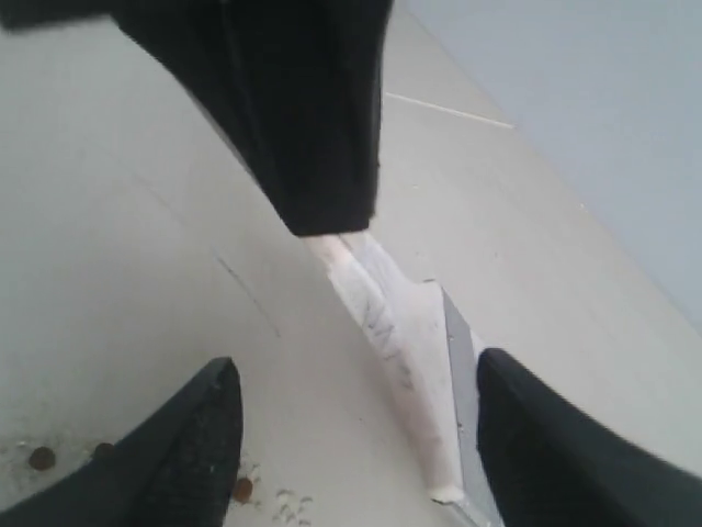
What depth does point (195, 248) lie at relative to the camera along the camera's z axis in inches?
12.05

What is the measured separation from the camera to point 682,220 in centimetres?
44.6

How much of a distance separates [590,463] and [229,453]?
0.223 ft

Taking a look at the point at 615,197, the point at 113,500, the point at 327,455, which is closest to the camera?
the point at 113,500

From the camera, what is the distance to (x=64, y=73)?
418mm

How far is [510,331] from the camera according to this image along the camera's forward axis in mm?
340

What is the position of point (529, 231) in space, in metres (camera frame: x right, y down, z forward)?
(0.154, -0.010, 0.464)

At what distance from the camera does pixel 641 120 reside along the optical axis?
502mm

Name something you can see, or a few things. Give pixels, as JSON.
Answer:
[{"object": "brush", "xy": [402, 339]}]

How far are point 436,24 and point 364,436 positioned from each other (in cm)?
86.8

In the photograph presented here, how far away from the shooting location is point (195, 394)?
0.098 metres

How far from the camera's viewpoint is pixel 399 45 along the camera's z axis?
2.744 feet

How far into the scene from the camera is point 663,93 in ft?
1.582

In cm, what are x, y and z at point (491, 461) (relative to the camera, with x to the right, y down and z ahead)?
(2.9, 4.4, 11.0)

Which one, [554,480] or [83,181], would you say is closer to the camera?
[554,480]

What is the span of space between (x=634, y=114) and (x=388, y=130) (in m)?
0.230

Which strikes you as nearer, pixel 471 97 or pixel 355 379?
pixel 355 379

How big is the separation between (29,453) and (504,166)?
1.611 feet
